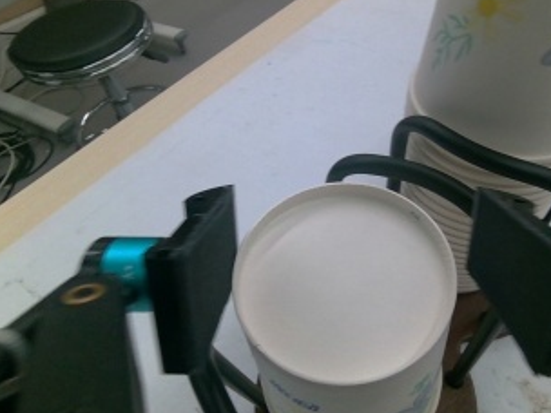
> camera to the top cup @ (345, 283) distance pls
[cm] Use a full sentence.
The estimated depth of the top cup @ (345, 283) from the camera is 9.8 centimeters.
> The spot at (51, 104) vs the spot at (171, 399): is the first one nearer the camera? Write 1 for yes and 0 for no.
0
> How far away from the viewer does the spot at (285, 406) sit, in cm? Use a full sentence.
The estimated depth of the spot at (285, 406) from the camera is 8.6 centimeters.
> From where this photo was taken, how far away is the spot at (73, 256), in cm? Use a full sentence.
By my estimate, the spot at (73, 256) is 28.8 centimeters from the camera.
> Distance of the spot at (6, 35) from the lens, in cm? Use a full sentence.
In camera coordinates, the spot at (6, 35) has a depth of 198.3 centimeters.
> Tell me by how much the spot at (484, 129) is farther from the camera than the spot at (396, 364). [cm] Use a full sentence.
Relative to the camera, the spot at (484, 129) is deeper than the spot at (396, 364) by 3.5 centimeters.
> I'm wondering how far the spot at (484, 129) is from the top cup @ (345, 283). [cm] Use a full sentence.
From the top cup @ (345, 283) to the spot at (484, 129) it is 6.9 centimeters.
